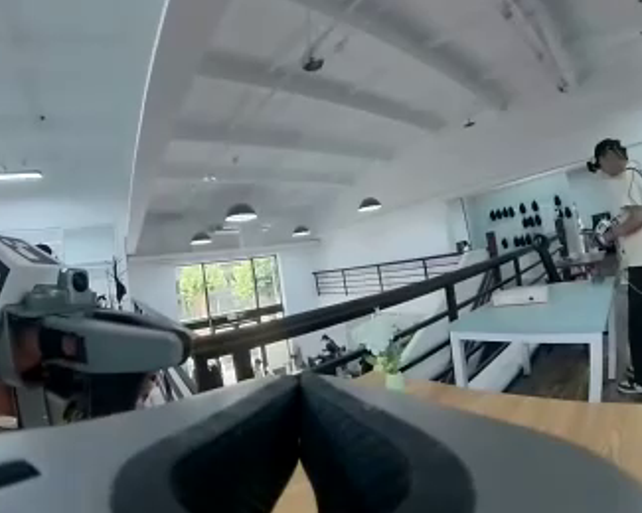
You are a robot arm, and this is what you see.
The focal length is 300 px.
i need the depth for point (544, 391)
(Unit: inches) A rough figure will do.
The depth is 73 in.
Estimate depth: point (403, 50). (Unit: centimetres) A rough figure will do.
Maybe 302 cm.
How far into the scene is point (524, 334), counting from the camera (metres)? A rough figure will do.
Its depth is about 1.24 m.
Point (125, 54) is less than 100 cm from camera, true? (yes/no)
No
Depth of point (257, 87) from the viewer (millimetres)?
3661 mm from the camera.
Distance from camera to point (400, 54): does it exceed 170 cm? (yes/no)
Yes
